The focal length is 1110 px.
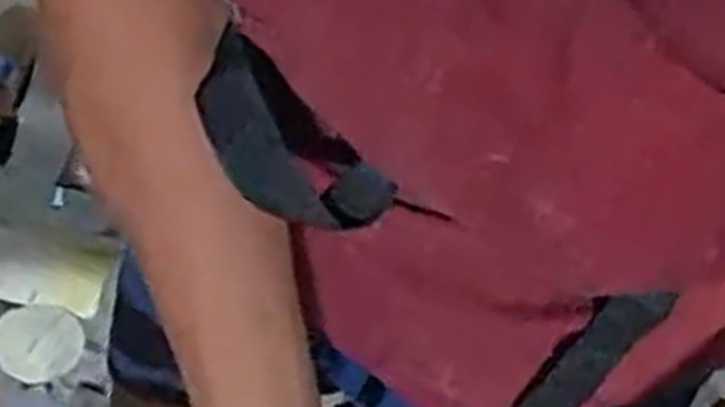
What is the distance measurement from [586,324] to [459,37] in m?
0.225

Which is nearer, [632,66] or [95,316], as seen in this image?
[632,66]

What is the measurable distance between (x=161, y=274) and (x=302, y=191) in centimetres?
7.0

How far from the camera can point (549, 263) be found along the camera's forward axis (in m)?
0.382

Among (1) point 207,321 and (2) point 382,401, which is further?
(2) point 382,401

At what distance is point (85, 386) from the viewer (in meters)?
1.470

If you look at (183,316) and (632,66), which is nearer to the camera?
(632,66)

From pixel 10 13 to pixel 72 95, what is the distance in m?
1.403

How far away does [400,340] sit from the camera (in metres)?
0.594

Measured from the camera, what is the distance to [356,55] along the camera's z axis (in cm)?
34.6

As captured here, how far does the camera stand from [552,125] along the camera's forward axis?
0.304 m

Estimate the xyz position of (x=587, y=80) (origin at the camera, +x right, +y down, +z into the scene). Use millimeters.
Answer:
(57, -31, 285)

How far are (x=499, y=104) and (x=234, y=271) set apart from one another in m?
0.171

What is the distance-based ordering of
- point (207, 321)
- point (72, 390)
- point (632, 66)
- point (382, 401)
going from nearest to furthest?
point (632, 66) → point (207, 321) → point (382, 401) → point (72, 390)

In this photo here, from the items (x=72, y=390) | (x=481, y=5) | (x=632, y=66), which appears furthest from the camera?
(x=72, y=390)

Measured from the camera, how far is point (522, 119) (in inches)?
12.28

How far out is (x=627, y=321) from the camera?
19.12 inches

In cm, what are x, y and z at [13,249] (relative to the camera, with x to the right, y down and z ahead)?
(-48.2, 6.3, 151.6)

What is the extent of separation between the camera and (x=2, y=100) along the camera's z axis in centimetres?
160.2

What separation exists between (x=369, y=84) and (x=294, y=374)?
0.160 meters

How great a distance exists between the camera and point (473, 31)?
0.305 metres

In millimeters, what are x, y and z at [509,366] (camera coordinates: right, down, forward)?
(73, 81, 559)
